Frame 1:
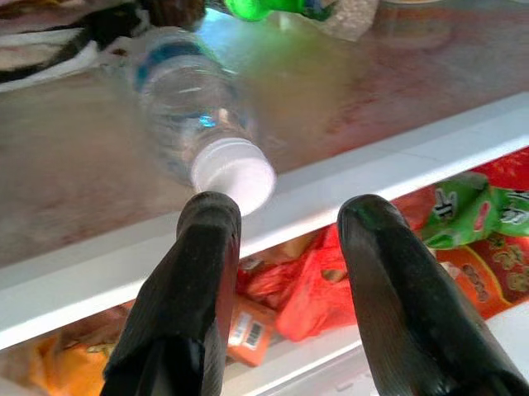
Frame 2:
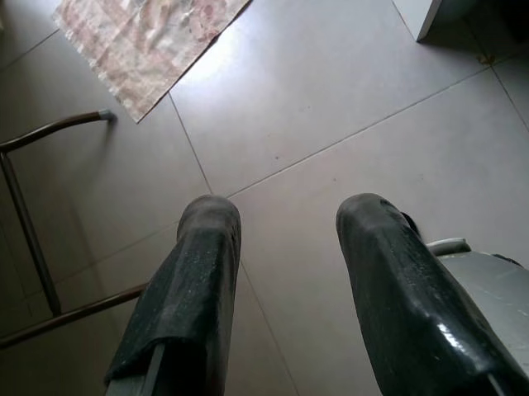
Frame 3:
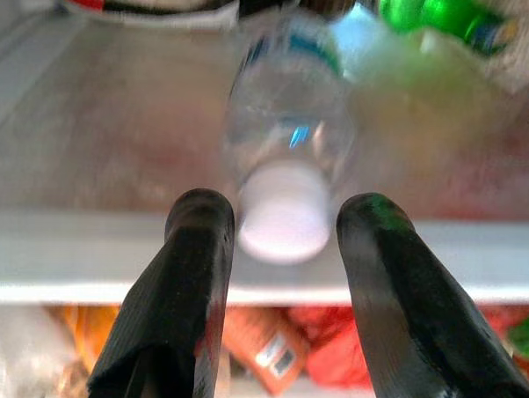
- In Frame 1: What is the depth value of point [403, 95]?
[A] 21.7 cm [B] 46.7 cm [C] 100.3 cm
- A
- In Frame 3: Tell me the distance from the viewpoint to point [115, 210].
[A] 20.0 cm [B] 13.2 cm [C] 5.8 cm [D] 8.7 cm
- B
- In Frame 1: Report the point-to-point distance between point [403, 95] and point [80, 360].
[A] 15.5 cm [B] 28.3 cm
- B
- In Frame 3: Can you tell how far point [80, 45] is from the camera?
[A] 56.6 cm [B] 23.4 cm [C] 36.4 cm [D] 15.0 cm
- B
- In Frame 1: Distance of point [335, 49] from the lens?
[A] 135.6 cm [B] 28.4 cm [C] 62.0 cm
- B
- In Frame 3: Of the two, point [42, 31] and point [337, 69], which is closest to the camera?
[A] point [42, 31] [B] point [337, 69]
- B
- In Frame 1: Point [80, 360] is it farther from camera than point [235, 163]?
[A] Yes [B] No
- A
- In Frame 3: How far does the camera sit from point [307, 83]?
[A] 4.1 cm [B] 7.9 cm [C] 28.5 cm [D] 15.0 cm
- D
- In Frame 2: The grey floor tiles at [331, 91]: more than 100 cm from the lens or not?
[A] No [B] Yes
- A
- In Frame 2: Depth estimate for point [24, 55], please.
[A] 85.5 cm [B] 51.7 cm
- A
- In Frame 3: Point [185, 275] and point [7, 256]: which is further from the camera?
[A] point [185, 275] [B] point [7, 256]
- B
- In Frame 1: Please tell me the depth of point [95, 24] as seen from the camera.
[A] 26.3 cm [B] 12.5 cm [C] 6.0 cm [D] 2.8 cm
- A
